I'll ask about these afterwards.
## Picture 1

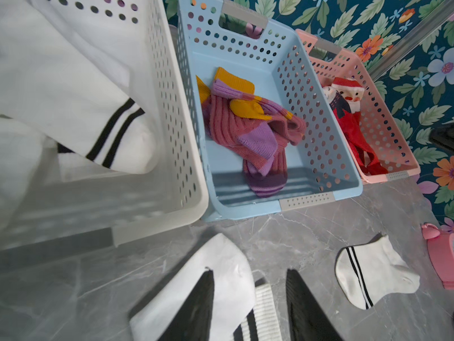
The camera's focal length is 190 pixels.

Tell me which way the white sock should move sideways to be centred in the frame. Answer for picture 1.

Left

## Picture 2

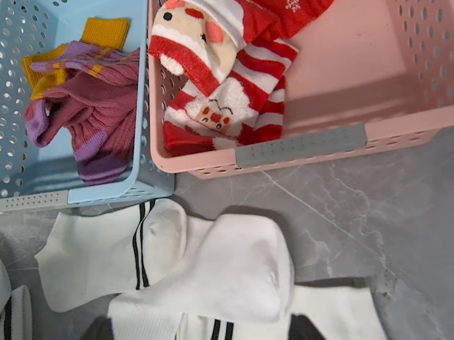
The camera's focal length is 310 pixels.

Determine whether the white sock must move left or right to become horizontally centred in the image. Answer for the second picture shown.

Right

